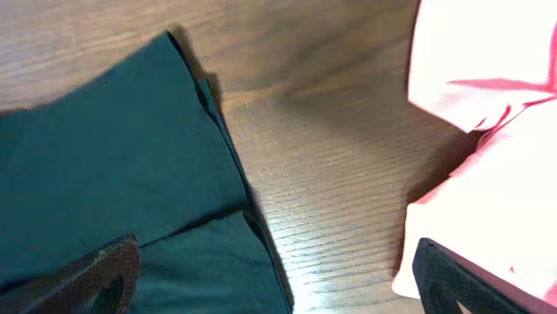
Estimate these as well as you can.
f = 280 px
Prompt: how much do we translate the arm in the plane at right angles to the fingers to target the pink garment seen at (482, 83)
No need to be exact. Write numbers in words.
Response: right by one hundred forty-five millimetres; up by thirty-six millimetres

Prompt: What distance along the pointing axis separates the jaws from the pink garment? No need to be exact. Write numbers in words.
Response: one hundred thirty-one millimetres

